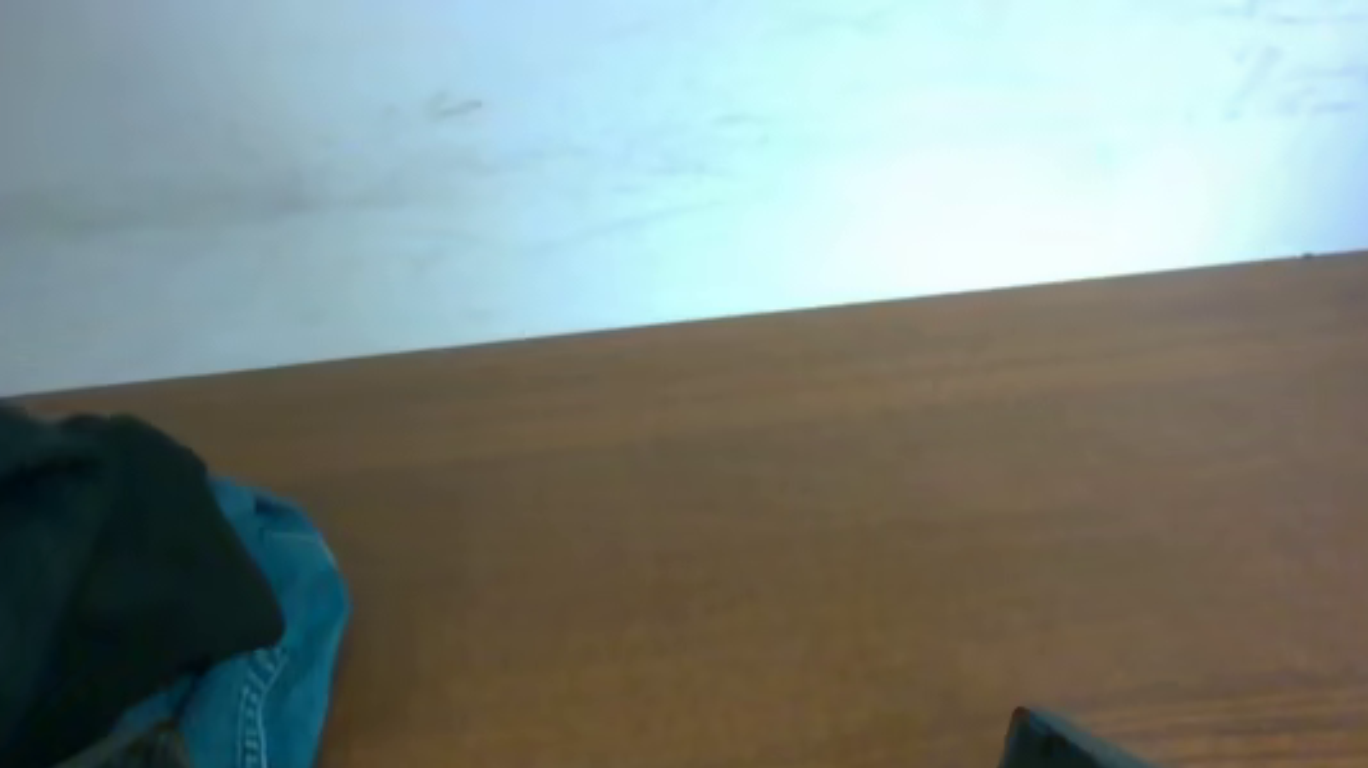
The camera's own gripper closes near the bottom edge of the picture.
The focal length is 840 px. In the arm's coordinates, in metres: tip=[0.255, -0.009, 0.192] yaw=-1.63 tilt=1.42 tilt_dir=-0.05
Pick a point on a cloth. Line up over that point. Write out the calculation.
Cloth: at (21, 577)
Spot straight below the gripper: below the image
Offset right in the image ≈ -0.172 m
Offset up in the image ≈ 0.117 m
Image right, in the arm's axes = (cos(yaw), sin(yaw)) = (cos(-1.63), sin(-1.63)) = (-0.059, -0.998)
Image up, in the arm's axes = (-sin(yaw), cos(yaw)) = (0.998, -0.059)
Move = offset right × image right + offset up × image up = -0.172 × (-0.059, -0.998) + 0.117 × (0.998, -0.059) = (0.127, 0.165) m
Goal = tip + move = (0.255, -0.009) + (0.127, 0.165) = (0.382, 0.156) m
Distance to move = √(0.127² + 0.165²) = 0.208 m
Already lined up (within 0.02 m)? 0.208 ≥ 0.02, so no
